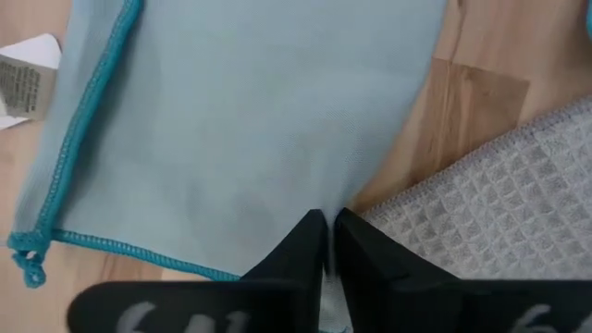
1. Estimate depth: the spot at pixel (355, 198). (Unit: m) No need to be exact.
0.13
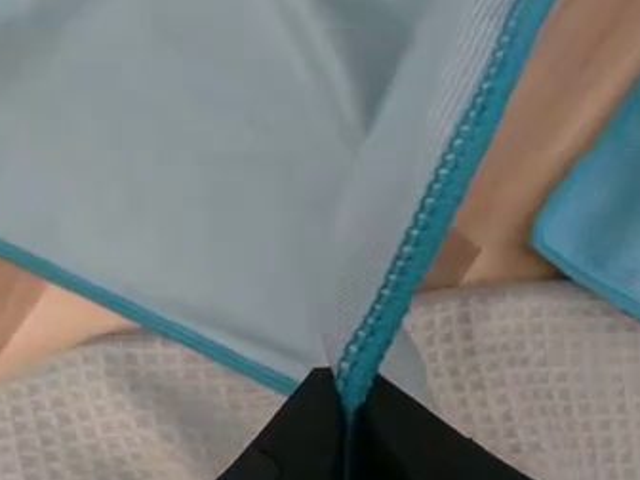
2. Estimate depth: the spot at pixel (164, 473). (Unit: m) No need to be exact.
0.23
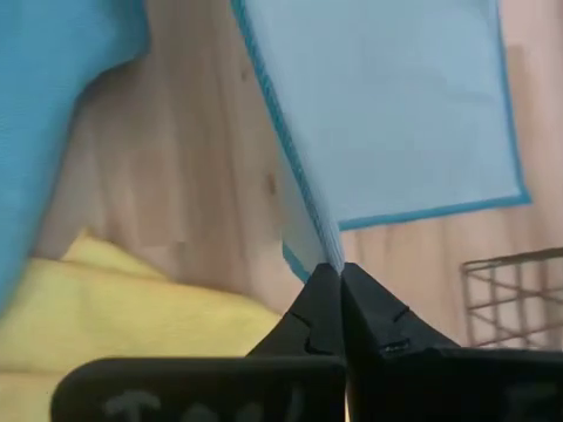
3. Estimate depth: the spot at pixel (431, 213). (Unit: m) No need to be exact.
0.28
